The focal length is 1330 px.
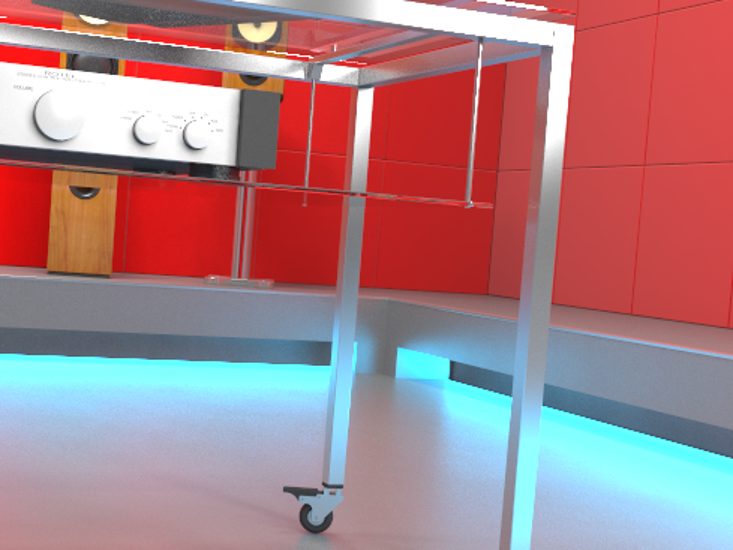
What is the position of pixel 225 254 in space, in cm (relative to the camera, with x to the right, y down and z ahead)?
(-53, -8, 495)

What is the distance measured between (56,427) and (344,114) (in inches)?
104

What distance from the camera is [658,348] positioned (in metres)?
3.01

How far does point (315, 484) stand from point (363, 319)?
6.65 feet

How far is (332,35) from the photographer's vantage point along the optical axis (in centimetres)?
168

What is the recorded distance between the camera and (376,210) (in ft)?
17.0

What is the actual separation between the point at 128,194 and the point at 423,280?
4.05 feet

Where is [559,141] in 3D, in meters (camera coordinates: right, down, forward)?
(0.21, -0.14, 1.43)

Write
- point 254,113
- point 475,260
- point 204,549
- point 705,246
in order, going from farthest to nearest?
point 475,260 → point 705,246 → point 204,549 → point 254,113

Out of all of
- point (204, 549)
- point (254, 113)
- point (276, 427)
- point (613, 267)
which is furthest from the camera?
point (613, 267)

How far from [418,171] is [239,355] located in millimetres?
1270

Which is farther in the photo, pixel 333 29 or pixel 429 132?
pixel 429 132

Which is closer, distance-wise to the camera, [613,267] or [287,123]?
[613,267]

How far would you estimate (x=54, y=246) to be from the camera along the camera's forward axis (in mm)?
4193

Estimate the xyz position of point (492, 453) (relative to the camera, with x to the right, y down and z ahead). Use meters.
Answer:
(0.27, 0.38, 2.84)

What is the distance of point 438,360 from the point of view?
4.33 m

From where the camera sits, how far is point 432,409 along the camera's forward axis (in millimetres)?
3513

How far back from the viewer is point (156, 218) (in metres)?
4.84

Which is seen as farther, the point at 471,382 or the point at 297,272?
the point at 297,272

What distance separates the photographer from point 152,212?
4.83 metres

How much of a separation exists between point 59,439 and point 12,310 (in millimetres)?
1401

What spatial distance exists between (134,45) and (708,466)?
1.70 m

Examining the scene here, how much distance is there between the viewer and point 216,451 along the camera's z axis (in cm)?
257
